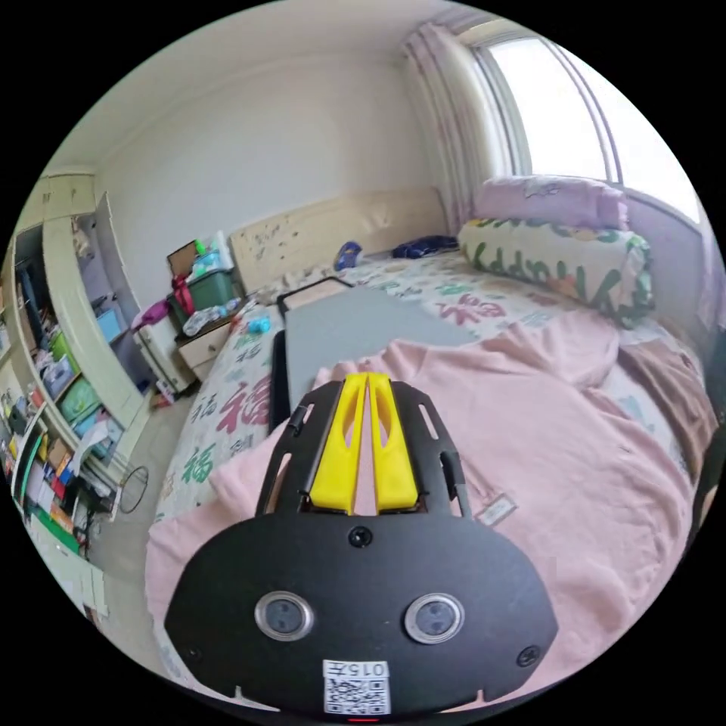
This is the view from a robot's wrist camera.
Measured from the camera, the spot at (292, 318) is 104.1 cm away.
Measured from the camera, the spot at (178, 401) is 165.9 cm away.
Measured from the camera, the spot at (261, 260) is 169.5 cm away.
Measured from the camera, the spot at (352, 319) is 82.4 cm away.
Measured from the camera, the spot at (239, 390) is 62.9 cm away.
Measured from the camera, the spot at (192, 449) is 45.4 cm away.
